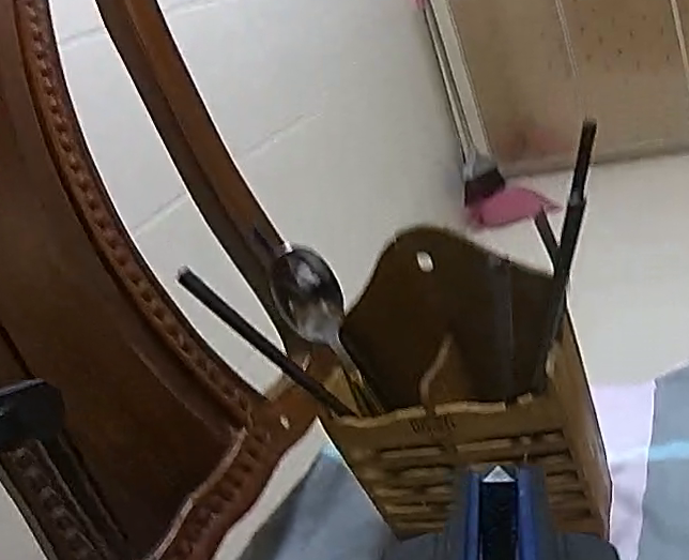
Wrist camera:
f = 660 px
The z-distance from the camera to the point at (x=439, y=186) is 1.90 m.
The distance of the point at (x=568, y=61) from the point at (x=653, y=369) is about 1.34 m.
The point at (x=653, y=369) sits 1.13 m from the camera.
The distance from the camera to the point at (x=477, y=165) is 2.04 m.
